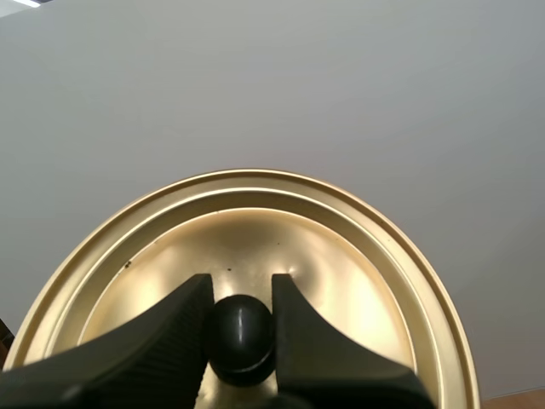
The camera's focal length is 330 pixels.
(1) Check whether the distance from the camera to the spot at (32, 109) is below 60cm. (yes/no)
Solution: yes
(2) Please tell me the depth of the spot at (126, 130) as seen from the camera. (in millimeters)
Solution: 410mm
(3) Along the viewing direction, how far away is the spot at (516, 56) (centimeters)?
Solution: 39.3cm
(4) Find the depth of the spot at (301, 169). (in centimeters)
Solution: 43.0cm
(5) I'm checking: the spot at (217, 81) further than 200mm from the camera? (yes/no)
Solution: yes
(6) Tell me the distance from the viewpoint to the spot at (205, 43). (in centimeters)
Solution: 37.4cm
